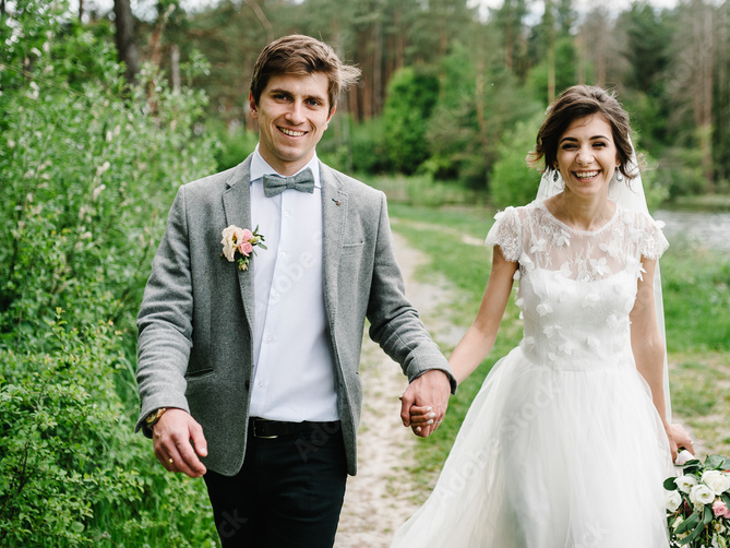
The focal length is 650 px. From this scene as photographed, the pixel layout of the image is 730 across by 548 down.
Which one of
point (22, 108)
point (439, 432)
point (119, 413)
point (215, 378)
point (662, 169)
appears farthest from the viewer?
point (662, 169)

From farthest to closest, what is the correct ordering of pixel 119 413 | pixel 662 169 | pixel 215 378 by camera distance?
1. pixel 662 169
2. pixel 119 413
3. pixel 215 378

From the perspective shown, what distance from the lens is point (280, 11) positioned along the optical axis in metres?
23.0

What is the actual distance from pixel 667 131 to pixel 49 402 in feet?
137

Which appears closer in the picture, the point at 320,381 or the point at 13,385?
the point at 320,381

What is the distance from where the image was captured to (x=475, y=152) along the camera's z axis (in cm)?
3146

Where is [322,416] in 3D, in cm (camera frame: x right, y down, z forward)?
(-13, 43, 201)

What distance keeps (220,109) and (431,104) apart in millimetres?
20023

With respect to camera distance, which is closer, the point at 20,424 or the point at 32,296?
the point at 20,424

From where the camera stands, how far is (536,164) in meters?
2.99

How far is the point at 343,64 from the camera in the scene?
7.53ft

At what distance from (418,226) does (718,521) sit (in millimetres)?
18632

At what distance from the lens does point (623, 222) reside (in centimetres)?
281

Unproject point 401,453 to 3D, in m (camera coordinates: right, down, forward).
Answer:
(0.29, 1.41, 5.17)

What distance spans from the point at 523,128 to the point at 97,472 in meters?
20.8

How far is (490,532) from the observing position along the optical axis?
2838 mm

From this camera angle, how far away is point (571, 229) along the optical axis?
110 inches

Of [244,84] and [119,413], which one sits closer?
[119,413]

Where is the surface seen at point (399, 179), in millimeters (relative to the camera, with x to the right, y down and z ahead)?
(1917, -5093, 34929)

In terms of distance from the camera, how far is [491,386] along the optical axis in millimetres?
3004

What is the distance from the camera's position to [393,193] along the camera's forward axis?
32.9 m

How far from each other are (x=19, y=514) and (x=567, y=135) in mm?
2618

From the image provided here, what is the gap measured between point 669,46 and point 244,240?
139 feet
